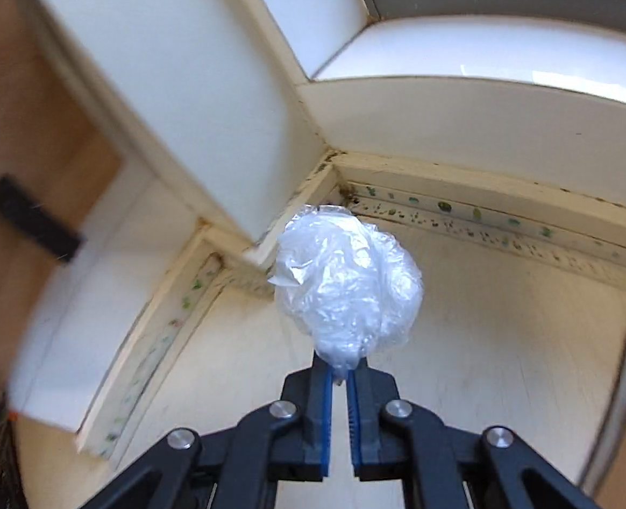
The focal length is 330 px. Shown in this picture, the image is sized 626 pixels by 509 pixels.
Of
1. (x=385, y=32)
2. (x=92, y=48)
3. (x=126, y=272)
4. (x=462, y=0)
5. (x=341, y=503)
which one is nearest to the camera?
(x=92, y=48)

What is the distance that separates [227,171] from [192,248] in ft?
0.368

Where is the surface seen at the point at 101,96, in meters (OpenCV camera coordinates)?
(-0.148, -0.107, 0.174)

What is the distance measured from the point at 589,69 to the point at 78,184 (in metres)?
0.340

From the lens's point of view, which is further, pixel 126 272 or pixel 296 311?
pixel 126 272

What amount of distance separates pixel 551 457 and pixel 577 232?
0.149 metres

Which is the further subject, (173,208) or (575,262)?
(173,208)

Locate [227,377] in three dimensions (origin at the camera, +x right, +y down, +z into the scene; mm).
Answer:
(-73, 103, 257)

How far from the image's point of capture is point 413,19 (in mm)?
234

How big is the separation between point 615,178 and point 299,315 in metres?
0.205

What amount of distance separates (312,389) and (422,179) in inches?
7.83

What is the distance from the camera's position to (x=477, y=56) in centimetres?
16.6

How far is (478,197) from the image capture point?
22.1cm

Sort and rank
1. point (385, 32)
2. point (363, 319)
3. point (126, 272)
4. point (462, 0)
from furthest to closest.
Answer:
point (126, 272) > point (385, 32) > point (462, 0) > point (363, 319)

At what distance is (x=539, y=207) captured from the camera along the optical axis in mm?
186

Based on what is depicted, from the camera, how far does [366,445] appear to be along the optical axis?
0.070 metres

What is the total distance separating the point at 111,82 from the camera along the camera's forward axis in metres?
0.153

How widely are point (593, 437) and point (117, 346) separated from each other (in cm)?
39.0

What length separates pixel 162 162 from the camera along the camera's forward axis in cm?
22.9

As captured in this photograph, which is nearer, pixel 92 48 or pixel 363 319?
pixel 363 319

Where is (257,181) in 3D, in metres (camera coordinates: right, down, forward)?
(-0.045, -0.059, 0.258)

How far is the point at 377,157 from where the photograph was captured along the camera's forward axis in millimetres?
266

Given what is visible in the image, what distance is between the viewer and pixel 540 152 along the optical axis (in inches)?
6.54
